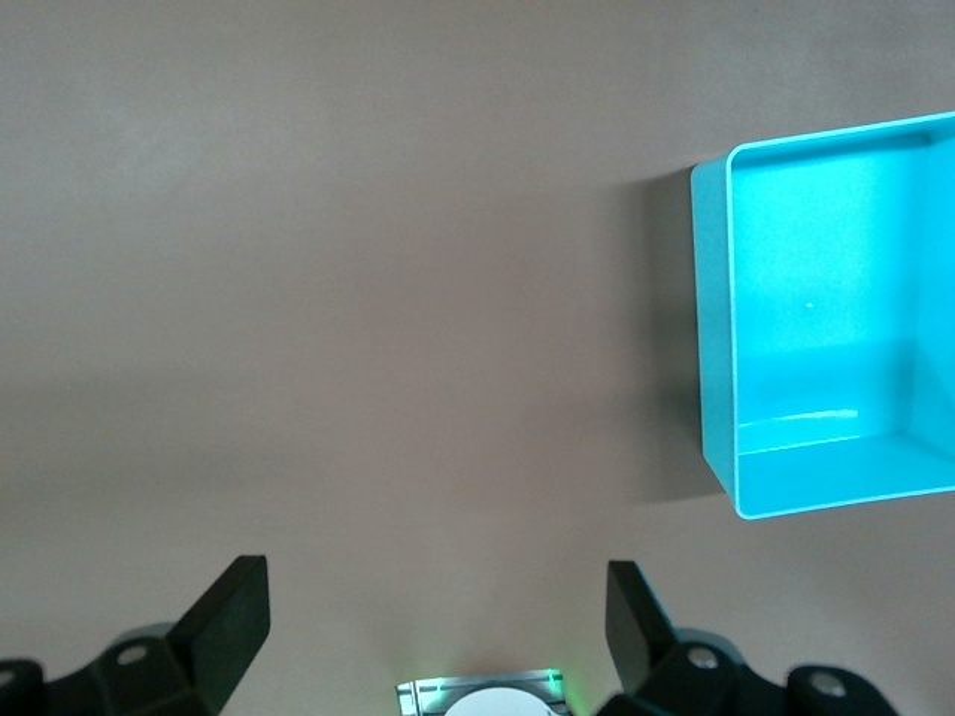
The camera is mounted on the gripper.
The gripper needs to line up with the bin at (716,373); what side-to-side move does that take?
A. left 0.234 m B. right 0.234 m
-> B
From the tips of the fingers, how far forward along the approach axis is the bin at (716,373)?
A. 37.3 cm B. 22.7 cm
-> A
